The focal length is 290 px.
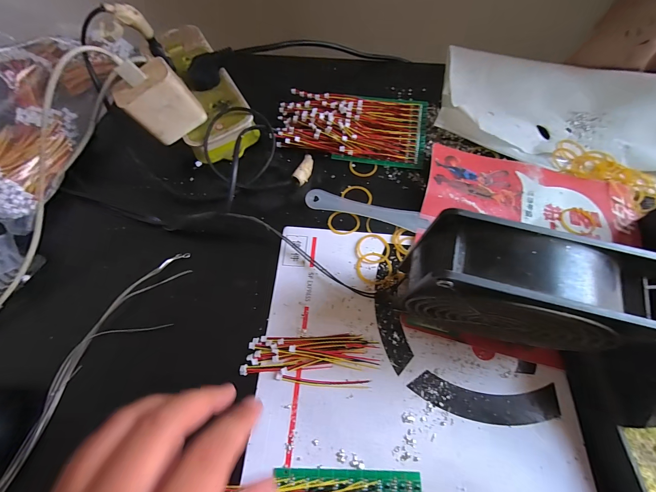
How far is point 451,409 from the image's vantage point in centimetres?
22.3

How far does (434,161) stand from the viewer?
29.9cm

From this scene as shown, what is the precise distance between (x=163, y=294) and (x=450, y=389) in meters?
0.25

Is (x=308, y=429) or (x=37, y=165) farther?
(x=37, y=165)

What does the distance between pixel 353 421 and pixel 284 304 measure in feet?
0.34

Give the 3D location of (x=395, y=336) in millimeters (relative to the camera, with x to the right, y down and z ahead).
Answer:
(56, 75, 245)

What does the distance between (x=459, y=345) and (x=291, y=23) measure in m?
0.98

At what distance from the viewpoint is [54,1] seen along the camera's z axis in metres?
0.45

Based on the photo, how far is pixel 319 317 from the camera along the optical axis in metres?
0.25

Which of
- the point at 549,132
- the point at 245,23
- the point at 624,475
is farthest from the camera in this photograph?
the point at 245,23

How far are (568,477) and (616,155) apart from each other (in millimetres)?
318

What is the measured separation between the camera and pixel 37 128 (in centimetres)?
29.7

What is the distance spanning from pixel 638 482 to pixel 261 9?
1.11 m

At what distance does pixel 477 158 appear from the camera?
308 millimetres

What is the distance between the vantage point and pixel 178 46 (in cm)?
35.0

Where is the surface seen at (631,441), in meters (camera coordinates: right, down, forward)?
(0.205, 0.133, 0.199)

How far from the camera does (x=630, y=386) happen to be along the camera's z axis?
7.54 inches

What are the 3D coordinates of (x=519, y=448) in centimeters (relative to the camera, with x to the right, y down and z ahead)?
(13.8, 14.6, 21.2)

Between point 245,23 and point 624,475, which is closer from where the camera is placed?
point 624,475

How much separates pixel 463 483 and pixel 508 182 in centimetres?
26.4

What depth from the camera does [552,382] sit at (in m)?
0.23

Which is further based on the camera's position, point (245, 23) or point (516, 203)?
point (245, 23)

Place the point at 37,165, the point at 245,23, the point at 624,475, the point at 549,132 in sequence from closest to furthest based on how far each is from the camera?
1. the point at 624,475
2. the point at 37,165
3. the point at 549,132
4. the point at 245,23
